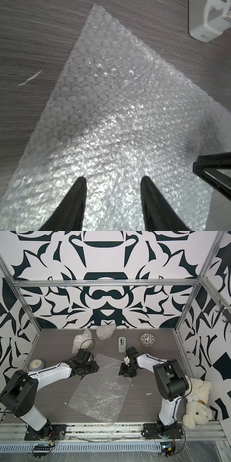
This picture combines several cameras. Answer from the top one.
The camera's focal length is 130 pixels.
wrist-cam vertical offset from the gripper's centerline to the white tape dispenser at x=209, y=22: 4 in up
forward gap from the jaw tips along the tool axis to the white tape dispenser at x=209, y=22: 6 in
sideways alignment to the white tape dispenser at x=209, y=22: 5 in right
